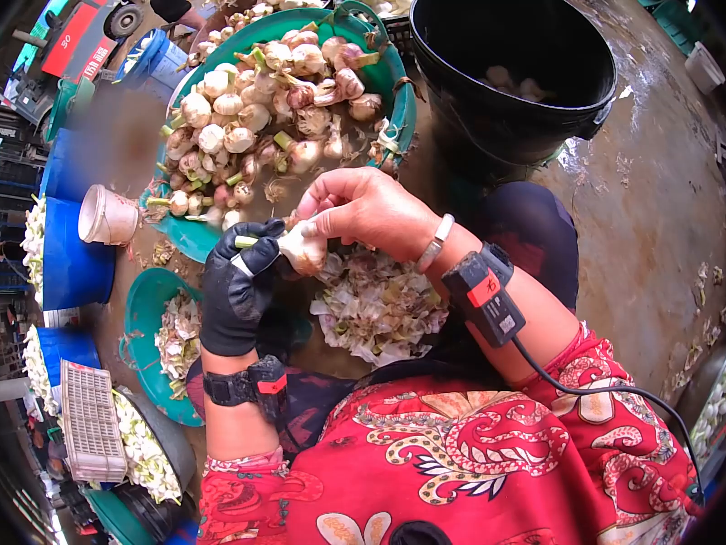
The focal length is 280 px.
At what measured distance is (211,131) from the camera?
1.276 ft

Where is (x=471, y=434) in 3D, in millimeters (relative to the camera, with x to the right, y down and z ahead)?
(81, 121, 171)

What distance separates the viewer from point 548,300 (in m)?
0.21

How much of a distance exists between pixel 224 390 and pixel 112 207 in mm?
1219

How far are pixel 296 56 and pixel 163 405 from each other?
44.63 inches

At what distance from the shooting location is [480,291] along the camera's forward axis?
17.2 cm

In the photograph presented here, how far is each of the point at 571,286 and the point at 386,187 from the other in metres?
0.22

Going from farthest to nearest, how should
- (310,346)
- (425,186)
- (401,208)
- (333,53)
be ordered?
(310,346) > (425,186) > (333,53) > (401,208)

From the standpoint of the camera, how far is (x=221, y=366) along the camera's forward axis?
0.24 m

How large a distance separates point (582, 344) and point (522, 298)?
3.06 inches

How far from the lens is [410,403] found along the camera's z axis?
24.3 centimetres

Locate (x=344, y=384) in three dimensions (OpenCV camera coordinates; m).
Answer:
(-0.030, 0.188, 0.443)

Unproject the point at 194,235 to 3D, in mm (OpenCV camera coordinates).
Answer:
(-321, -68, 457)

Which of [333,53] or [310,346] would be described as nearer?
[333,53]

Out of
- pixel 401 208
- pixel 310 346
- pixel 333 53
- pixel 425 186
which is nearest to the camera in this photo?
pixel 401 208

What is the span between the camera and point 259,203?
47.3 cm

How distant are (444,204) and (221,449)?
657mm

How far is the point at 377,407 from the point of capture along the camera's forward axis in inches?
9.98

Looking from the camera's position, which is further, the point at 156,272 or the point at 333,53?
the point at 156,272

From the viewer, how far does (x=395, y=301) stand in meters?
0.63

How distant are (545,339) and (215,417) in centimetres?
33.4

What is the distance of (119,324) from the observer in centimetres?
109.5
